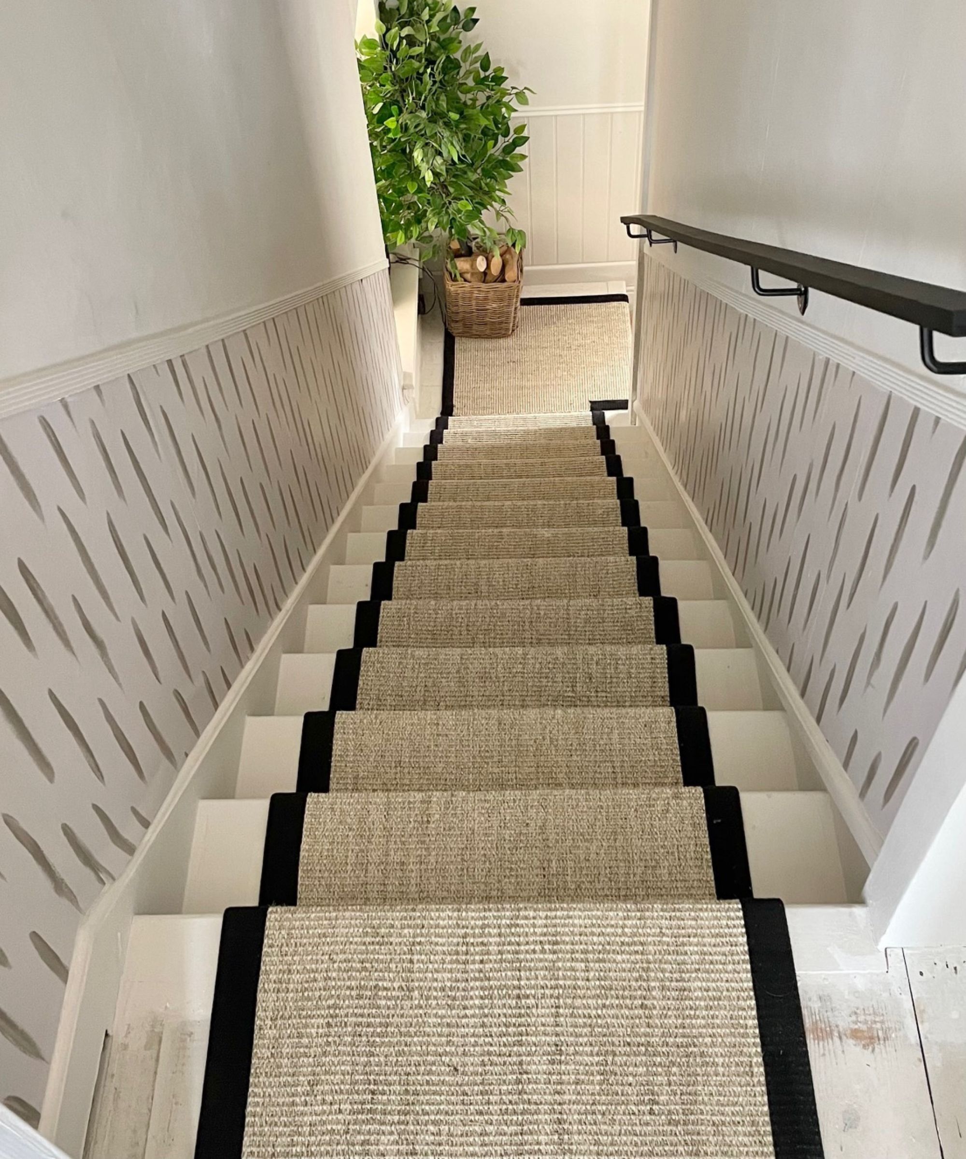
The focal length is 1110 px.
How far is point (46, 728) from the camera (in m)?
1.342
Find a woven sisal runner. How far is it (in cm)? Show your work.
Position in the image: (502, 846)
Edges: (266, 850), (742, 843)
Size in the image = √((742 - 266)² + (850 - 843)²) = 476 px
True size ≈ 64.5 cm
Distance = focal length × true size / size in the image = 1110 × 64.5 / 476 = 150.4 cm
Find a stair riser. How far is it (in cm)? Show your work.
Position in the image: (691, 624)
Edges: (305, 630), (733, 624)
Size in the image = √((733 - 305)² + (630 - 624)²) = 428 px
True size ≈ 77.5 cm
Distance = focal length × true size / size in the image = 1110 × 77.5 / 428 = 201.0 cm
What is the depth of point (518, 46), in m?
3.863
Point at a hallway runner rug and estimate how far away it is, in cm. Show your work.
Position in the image: (543, 360)
Edges: (443, 387), (629, 339)
Size in the image = √((629 - 443)² + (387 - 339)²) = 192 px
True size ≈ 73.0 cm
Distance = focal length × true size / size in the image = 1110 × 73.0 / 192 = 422.0 cm
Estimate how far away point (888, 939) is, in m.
1.359
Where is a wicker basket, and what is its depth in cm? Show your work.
Position in the image: (482, 307)
Edges: (447, 313), (518, 300)
Size in the image = √((518 - 447)² + (313 - 300)²) = 72 px
True size ≈ 27.5 cm
Distance = focal length × true size / size in the image = 1110 × 27.5 / 72 = 424.0 cm
